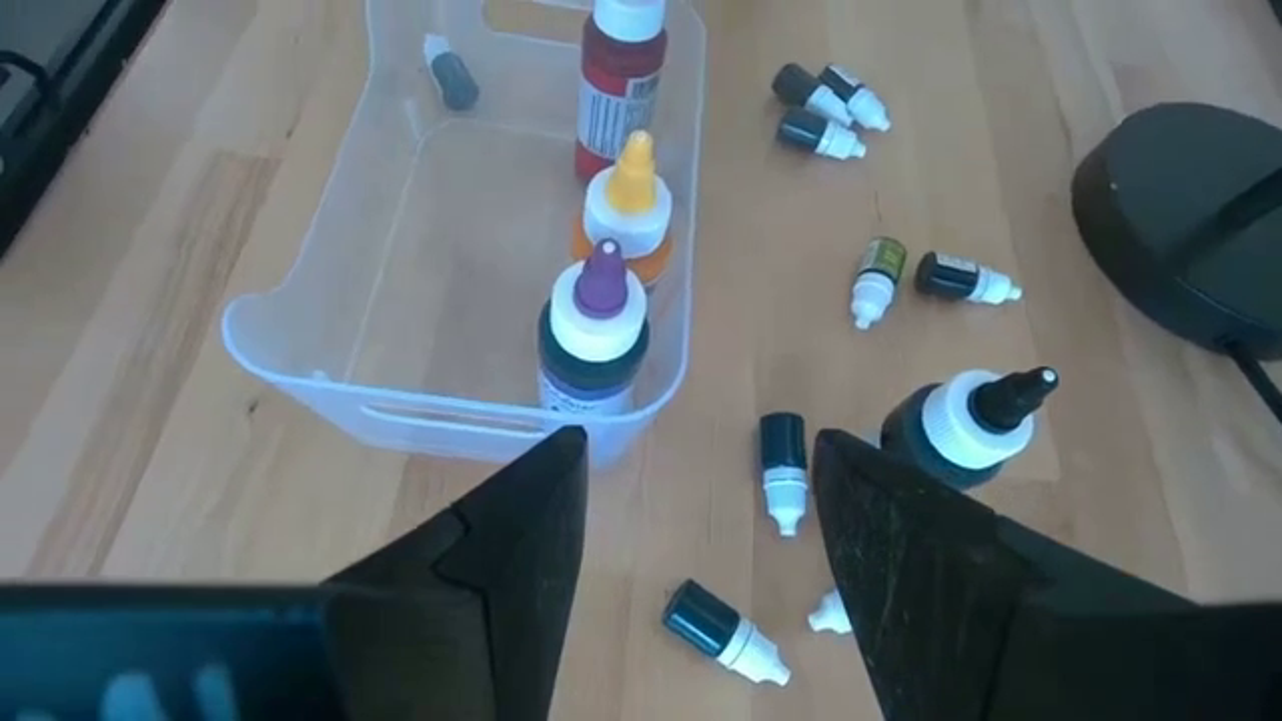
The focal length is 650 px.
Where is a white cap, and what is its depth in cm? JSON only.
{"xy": [826, 619], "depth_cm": 23.9}
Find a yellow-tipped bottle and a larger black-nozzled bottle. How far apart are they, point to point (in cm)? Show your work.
Yellow-tipped bottle: at (629, 197), depth ≈ 19.4 cm
Larger black-nozzled bottle: at (958, 429), depth ≈ 18.8 cm
Difference in the image plane ≈ 11.8 cm
Depth difference = 19.4 − 18.8 = 0.6 cm
Total distance = √(difference in the image plane² + depth difference²) = √(11.8² + 0.6²) = 11.8 cm
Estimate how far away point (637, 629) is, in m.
0.240
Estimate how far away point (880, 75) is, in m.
0.390
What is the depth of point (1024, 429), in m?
0.187
